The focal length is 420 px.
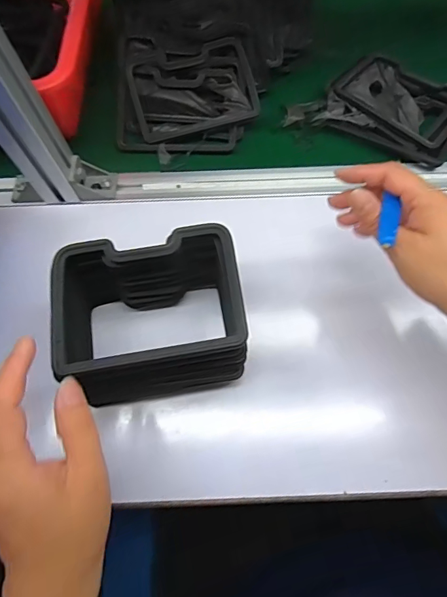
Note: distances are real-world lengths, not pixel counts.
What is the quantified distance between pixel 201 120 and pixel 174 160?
2.63 inches

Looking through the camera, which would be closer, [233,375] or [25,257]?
[233,375]

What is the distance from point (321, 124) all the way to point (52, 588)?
1.631 ft

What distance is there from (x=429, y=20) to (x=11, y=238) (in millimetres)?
1141

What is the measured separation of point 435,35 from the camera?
1000mm

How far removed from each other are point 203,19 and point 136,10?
8.7 centimetres

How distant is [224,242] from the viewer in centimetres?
34.4

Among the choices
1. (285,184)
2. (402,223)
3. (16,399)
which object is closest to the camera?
(16,399)

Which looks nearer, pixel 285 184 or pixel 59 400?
pixel 59 400

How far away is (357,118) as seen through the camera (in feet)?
1.597

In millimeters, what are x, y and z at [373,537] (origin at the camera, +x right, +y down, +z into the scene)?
(124, 195, 365)

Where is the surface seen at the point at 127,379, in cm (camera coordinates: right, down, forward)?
(-7.7, 6.4, 35.1)

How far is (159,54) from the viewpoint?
1.604ft

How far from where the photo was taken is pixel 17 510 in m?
0.254

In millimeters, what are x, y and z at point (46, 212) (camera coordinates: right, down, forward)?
(-205, -101, 482)

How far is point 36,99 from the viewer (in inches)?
14.53

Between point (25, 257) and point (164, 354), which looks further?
point (25, 257)

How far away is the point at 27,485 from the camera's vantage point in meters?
0.250

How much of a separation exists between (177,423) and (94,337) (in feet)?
0.487

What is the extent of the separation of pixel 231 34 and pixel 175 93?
9.7 centimetres

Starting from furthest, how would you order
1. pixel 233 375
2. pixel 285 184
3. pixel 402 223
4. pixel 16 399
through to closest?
1. pixel 285 184
2. pixel 233 375
3. pixel 402 223
4. pixel 16 399

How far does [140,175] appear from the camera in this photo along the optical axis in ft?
1.602

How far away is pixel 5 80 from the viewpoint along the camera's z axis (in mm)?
323
